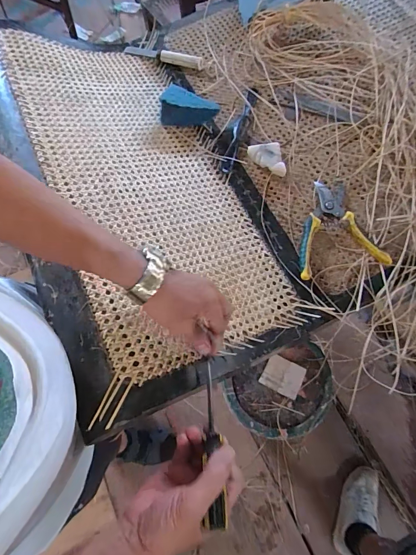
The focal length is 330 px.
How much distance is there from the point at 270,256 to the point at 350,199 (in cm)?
18.1

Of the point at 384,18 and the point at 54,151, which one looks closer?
the point at 54,151

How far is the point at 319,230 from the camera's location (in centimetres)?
56.7

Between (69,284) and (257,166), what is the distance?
1.297 ft

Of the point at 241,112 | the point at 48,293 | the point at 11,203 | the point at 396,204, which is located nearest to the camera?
the point at 11,203

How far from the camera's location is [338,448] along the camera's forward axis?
1165mm

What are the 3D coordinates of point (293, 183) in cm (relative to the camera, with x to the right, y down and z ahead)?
(15.7, -17.3, 60.3)

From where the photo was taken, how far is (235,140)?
63.5 cm

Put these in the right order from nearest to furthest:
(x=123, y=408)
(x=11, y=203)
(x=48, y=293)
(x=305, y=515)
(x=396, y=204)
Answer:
(x=11, y=203) → (x=123, y=408) → (x=48, y=293) → (x=396, y=204) → (x=305, y=515)

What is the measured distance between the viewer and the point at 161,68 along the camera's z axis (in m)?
0.718

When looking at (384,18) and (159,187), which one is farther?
(384,18)

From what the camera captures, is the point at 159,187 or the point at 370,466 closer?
the point at 159,187

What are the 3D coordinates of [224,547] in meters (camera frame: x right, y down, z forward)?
(0.050, 0.795, 0.966)

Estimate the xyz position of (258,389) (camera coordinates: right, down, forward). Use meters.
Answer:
(0.138, 0.309, 0.903)

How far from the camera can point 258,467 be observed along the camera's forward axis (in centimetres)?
109.9

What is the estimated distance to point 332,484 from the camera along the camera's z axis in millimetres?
1146

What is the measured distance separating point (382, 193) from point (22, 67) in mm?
678

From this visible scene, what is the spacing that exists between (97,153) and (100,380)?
368 mm

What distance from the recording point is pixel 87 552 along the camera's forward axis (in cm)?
31.0

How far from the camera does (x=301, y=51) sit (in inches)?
27.10

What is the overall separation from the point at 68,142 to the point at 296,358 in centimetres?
77.4

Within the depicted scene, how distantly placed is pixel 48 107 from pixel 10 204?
0.345m

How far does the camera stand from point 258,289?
531mm
